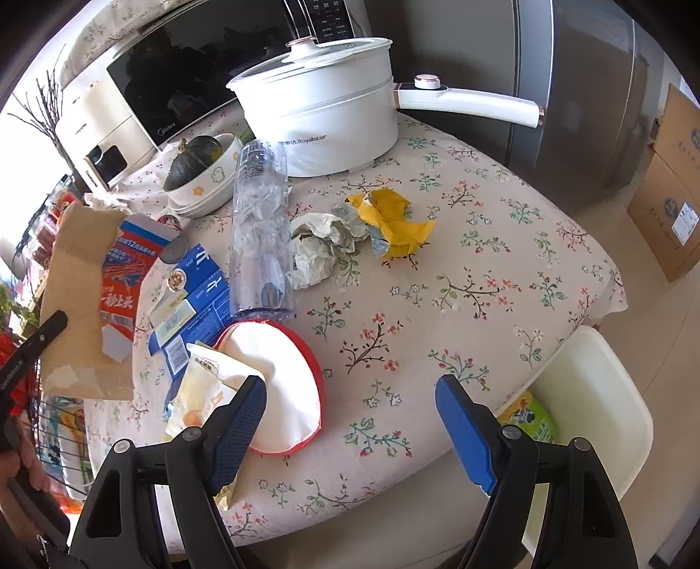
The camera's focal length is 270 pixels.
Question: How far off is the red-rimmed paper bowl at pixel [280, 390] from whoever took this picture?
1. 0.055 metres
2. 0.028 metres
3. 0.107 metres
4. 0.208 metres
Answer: 4

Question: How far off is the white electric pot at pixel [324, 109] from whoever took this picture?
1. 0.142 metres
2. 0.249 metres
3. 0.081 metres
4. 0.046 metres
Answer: 2

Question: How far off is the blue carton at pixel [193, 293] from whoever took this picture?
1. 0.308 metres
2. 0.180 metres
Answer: 1

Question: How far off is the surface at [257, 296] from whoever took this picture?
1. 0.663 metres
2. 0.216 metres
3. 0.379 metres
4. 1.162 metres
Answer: 2

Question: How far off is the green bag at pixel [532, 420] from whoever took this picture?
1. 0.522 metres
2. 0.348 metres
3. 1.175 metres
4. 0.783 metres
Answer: 2

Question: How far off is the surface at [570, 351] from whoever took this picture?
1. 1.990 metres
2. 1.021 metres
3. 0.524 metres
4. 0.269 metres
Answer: 4

